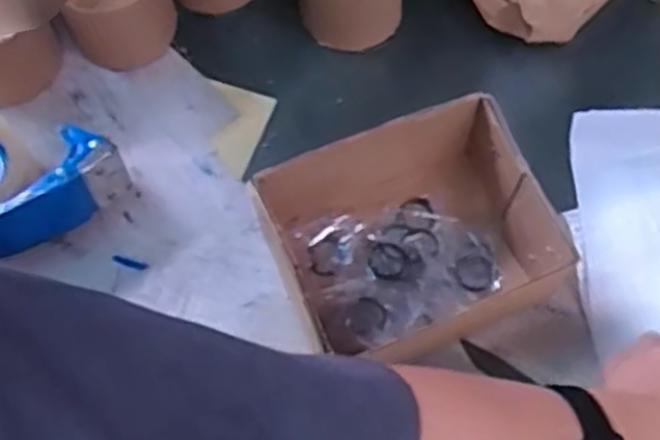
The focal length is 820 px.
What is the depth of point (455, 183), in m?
0.554
